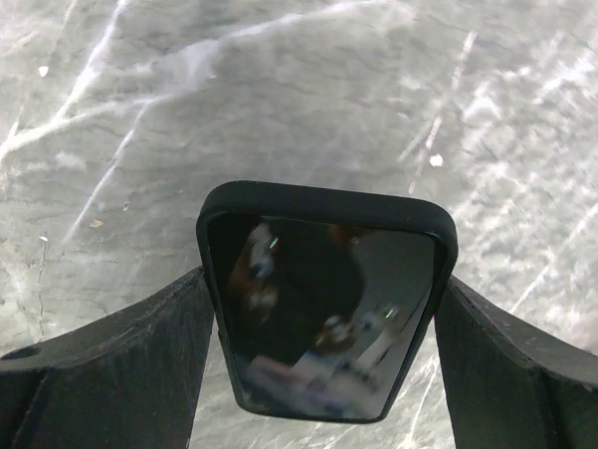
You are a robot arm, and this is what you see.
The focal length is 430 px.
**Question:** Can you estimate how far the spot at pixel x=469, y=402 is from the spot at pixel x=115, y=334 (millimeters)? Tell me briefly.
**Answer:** Around 84 millimeters, point to point.

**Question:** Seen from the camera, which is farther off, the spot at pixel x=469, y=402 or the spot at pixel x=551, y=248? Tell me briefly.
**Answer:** the spot at pixel x=551, y=248

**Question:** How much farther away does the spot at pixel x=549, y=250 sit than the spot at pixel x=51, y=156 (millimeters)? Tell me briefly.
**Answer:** Roughly 121 millimeters.

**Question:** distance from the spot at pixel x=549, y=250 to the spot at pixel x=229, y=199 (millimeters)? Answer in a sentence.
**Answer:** The distance is about 247 millimeters.

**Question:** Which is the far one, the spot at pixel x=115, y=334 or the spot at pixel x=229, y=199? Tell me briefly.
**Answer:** Looks like the spot at pixel x=229, y=199.

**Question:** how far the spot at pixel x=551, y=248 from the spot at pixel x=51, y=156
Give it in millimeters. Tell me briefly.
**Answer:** Somewhere around 285 millimeters.

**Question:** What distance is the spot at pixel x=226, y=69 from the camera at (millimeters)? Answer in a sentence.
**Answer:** I'd estimate 161 millimeters.

